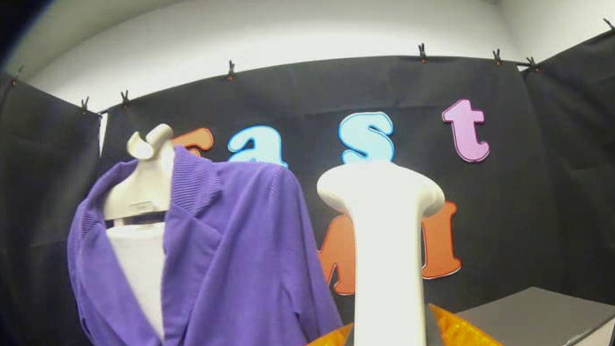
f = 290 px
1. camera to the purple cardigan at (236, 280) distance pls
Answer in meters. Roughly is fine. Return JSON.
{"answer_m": 0.29}
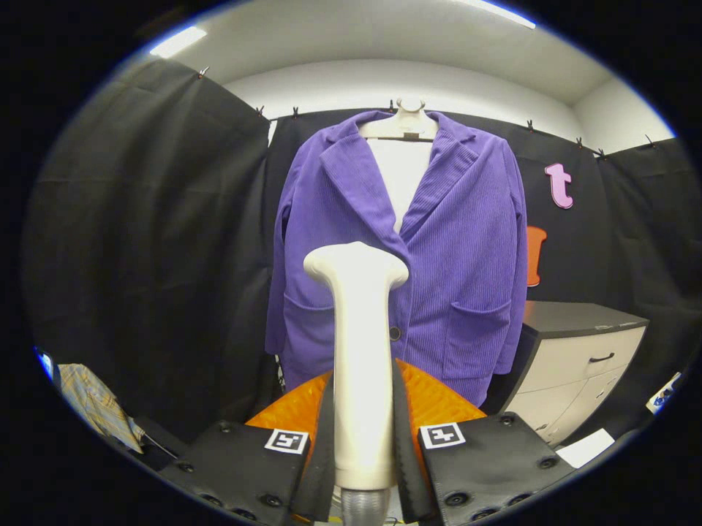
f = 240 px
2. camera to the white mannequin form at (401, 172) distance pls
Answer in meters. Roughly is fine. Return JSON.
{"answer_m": 0.35}
